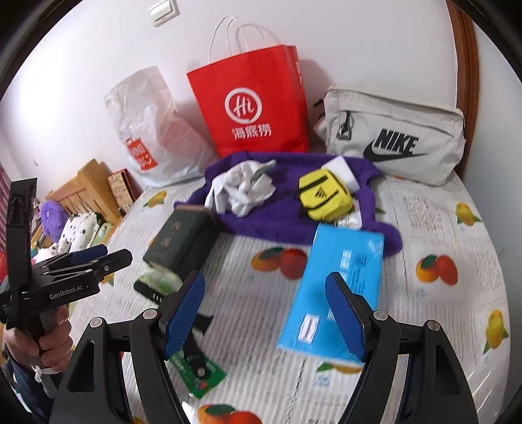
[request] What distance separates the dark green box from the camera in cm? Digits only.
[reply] 27.5
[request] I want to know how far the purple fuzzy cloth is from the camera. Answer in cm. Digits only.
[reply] 35.7
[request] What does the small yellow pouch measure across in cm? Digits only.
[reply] 8.0
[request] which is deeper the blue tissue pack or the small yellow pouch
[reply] small yellow pouch
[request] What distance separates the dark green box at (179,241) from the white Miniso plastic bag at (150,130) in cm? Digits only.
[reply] 29.1
